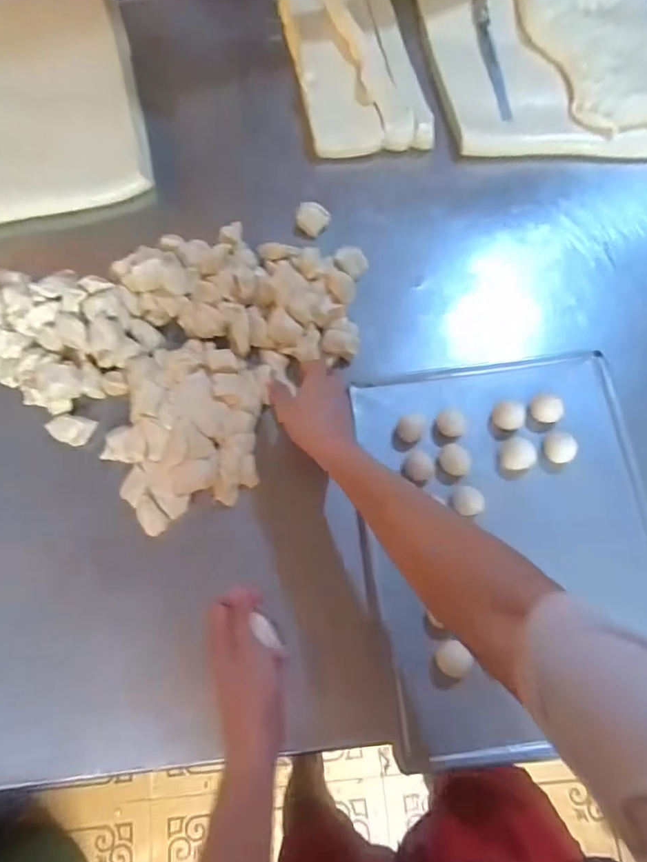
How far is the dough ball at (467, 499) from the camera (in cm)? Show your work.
Endpoints: (450, 501), (485, 501)
Actual size ≈ 4.0 cm
Size in pixels = 485 − 450 = 35 px
Focal length ≈ 500 px
Depth = focal length × actual size ÷ size in pixels = 500 × 4.0 ÷ 35 = 57.1 cm
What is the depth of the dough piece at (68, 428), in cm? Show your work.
Endpoints: (46, 423), (92, 437)
Actual size ≈ 6.1 cm
Size in pixels = √((92 − 46)² + (437 − 423)²) = 48 px
Depth = focal length × actual size ÷ size in pixels = 500 × 6.1 ÷ 48 = 63.5 cm
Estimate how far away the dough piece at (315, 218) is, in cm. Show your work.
Endpoints: (313, 201), (313, 238)
Actual size ≈ 5.1 cm
Size in pixels = 238 − 201 = 37 px
Depth = focal length × actual size ÷ size in pixels = 500 × 5.1 ÷ 37 = 68.9 cm
